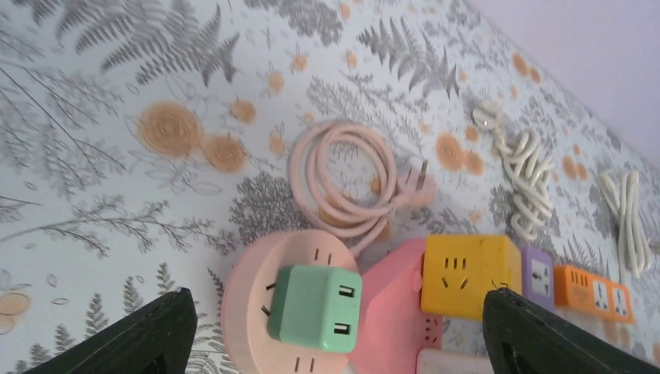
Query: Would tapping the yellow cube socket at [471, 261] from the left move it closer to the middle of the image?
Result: no
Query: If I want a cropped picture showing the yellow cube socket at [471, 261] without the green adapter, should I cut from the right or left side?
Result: left
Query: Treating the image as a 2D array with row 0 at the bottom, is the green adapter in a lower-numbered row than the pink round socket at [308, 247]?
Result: yes
